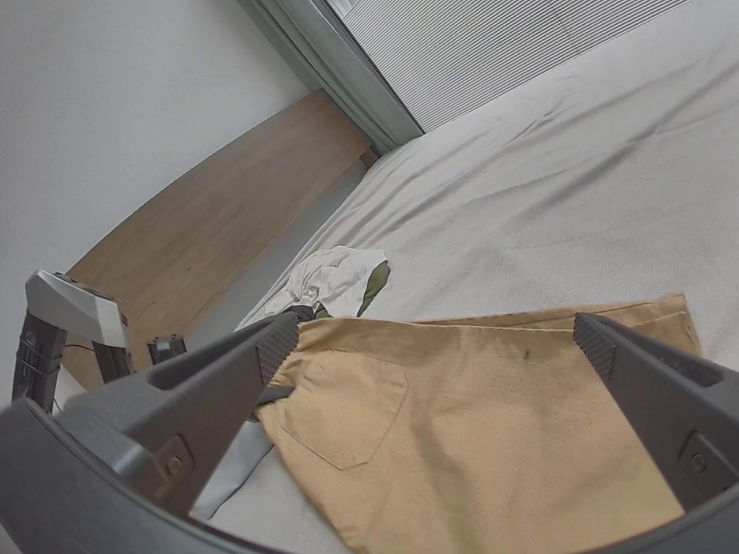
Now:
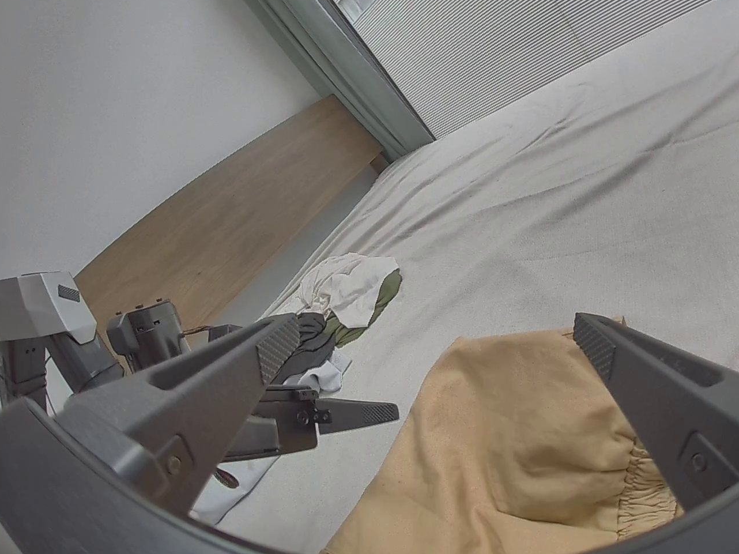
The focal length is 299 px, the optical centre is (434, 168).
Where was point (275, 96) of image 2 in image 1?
[264, 91]
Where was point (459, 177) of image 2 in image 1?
[447, 170]
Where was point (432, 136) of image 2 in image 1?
[421, 130]
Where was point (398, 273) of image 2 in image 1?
[386, 265]
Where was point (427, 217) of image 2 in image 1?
[415, 209]
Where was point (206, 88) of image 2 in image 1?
[194, 83]
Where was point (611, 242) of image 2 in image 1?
[596, 230]
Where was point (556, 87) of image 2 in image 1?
[544, 80]
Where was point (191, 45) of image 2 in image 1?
[179, 39]
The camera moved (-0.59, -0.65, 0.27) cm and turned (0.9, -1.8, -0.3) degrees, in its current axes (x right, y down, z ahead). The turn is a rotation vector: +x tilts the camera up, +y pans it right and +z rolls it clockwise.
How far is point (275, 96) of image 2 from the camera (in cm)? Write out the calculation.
In image 1: (264, 91)
Lens distortion: too large to triangulate
Estimated depth ~ 128.8 cm
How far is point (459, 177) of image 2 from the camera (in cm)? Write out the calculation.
In image 1: (447, 170)
Lens distortion: small
Corrected for the turn = (447, 170) rotated by (-0.9, 1.8, 0.3) degrees = (456, 175)
Shift in x = 456 - 459 = -3 px, too small to triangulate
Estimated depth ~ 76.4 cm
